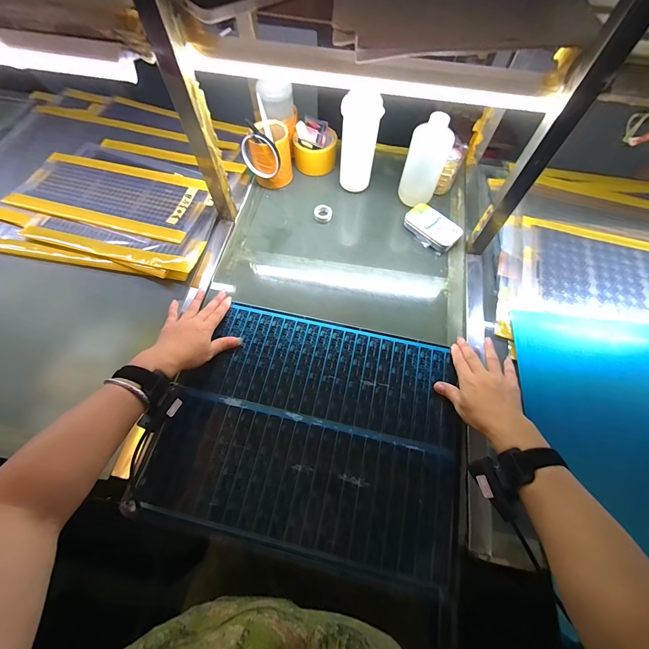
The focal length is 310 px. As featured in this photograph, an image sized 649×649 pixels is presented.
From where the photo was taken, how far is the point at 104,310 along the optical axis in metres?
0.574

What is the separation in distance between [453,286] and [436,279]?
0.112ft

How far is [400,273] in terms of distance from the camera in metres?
0.595

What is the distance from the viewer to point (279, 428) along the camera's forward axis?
0.465 m

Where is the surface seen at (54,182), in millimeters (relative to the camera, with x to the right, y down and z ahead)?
(-563, -297, 642)

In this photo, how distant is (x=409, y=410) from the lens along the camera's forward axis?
0.483 metres

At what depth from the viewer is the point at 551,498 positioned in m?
0.305

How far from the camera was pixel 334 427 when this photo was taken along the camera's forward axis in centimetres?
46.7

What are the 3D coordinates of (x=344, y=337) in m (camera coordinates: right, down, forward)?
(0.034, 0.022, 0.530)

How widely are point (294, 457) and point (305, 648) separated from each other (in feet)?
0.715

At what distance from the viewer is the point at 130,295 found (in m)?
0.572

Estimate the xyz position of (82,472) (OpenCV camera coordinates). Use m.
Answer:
(-0.239, 0.146, 0.303)

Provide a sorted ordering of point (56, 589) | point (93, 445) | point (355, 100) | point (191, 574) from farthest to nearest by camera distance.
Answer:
point (355, 100) > point (191, 574) > point (56, 589) > point (93, 445)

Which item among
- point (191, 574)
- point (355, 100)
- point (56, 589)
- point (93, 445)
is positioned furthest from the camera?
point (355, 100)

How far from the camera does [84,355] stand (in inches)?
21.83

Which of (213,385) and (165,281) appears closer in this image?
(213,385)

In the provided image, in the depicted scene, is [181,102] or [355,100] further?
[355,100]

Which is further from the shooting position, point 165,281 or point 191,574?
point 165,281

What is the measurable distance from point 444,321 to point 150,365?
0.467 m

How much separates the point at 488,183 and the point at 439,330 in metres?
0.398

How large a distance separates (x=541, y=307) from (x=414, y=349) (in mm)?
257

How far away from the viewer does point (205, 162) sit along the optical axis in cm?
51.9

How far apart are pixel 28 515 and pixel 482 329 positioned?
0.625m
